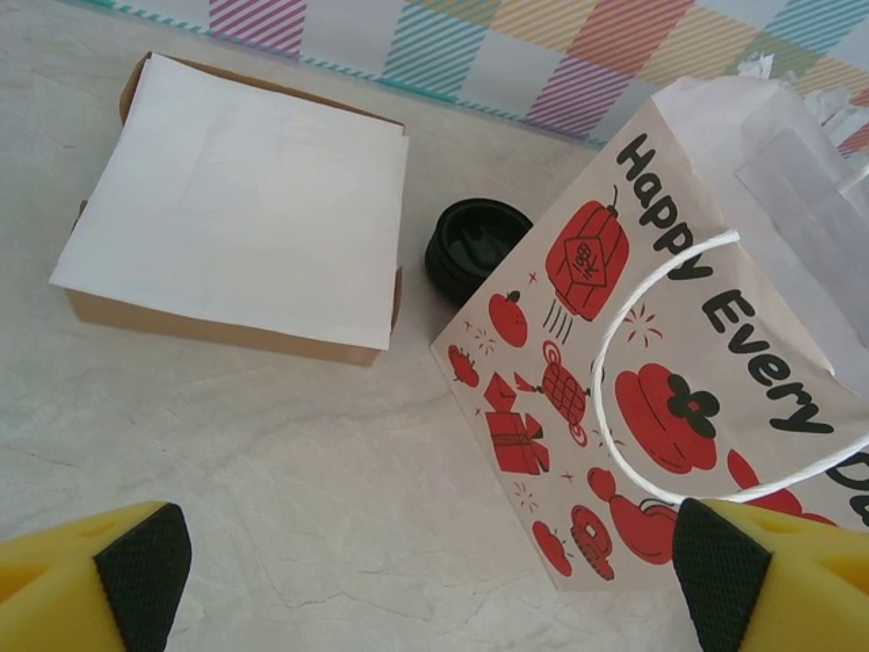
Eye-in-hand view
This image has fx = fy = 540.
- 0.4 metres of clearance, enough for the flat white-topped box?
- Yes.
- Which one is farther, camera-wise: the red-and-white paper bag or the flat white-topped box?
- The flat white-topped box.
